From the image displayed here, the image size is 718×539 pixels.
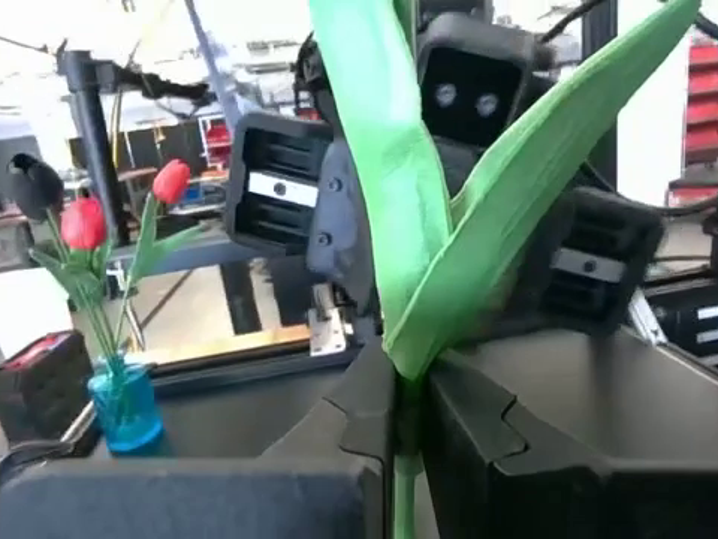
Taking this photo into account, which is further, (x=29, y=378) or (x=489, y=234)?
(x=29, y=378)

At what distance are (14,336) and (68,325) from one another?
0.859 feet

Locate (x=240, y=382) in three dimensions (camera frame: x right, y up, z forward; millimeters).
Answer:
(-166, -158, 676)

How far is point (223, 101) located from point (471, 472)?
1.042m

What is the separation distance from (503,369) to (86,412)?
0.538 metres

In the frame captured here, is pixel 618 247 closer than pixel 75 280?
Yes

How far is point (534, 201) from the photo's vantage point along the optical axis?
81 millimetres

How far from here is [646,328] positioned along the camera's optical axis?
2.084ft

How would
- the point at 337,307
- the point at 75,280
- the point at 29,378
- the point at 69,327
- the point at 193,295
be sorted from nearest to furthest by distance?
the point at 75,280
the point at 337,307
the point at 29,378
the point at 69,327
the point at 193,295

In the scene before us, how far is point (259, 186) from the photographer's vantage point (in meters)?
0.213

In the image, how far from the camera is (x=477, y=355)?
65.7 cm

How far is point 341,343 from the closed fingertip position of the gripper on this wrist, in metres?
0.604

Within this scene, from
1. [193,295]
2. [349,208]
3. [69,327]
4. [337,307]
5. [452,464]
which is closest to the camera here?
[452,464]

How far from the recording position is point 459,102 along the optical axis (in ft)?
0.678

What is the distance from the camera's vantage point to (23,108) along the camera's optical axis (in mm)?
4113

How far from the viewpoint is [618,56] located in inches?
2.99

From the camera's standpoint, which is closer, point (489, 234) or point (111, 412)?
point (489, 234)

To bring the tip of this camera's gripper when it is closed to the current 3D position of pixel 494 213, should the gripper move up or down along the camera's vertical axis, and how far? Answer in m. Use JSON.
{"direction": "up", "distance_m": 0.030}

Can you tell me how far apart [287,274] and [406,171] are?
3.282 ft

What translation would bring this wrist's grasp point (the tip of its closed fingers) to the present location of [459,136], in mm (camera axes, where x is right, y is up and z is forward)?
(34, 79, 105)

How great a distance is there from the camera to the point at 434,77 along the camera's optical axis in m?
0.203

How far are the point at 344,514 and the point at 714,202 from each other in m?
0.899

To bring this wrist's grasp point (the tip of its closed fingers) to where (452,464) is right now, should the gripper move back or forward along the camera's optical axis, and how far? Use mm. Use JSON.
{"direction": "back", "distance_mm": 39}

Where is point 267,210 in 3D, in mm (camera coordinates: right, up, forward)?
(-41, 27, 219)

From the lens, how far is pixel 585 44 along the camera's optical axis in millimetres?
640

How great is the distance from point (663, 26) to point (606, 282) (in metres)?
0.155

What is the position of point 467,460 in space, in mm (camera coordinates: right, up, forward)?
(14, -25, 64)
